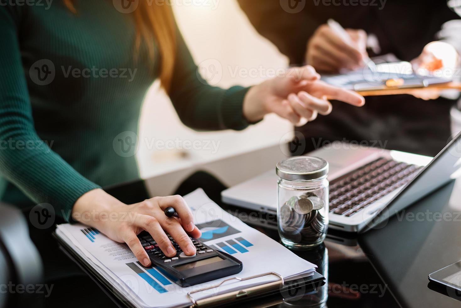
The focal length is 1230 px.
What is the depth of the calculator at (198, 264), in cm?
143.7
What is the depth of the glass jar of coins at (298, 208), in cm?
151.2
